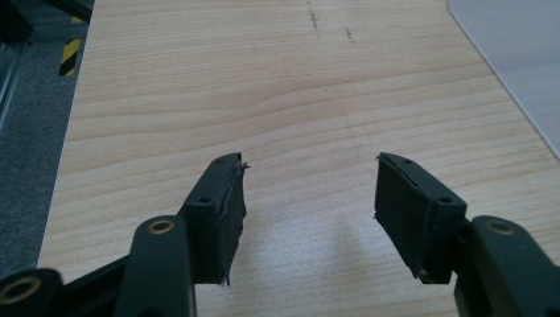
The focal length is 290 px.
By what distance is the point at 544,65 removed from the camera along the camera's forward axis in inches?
7.01

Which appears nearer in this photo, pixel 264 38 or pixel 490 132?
pixel 490 132

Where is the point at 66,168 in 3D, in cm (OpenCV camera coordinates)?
(-10.4, 0.5, 13.9)

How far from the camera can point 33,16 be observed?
3.294ft

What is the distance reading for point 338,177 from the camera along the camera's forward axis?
0.14 m

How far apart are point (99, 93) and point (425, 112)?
0.18 meters

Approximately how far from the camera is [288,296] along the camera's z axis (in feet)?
0.37

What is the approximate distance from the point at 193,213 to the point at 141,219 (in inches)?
2.81

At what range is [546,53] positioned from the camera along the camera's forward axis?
18.3cm

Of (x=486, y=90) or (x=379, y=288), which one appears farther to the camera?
(x=486, y=90)

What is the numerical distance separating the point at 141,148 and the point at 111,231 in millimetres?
43

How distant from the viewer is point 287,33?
19.0 cm

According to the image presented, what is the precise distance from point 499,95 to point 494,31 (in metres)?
0.06

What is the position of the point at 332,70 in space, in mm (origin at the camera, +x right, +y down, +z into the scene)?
(31, -53, 174)

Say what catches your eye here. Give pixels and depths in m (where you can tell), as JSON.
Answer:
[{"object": "clear plastic box", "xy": [522, 60]}, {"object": "pale wooden table", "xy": [278, 86], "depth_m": 0.167}, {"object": "yellow-black striped marker", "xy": [70, 56], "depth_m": 0.896}]

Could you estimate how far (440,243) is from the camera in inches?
2.82

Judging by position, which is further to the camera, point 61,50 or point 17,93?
point 61,50

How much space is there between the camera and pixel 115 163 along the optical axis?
141 millimetres
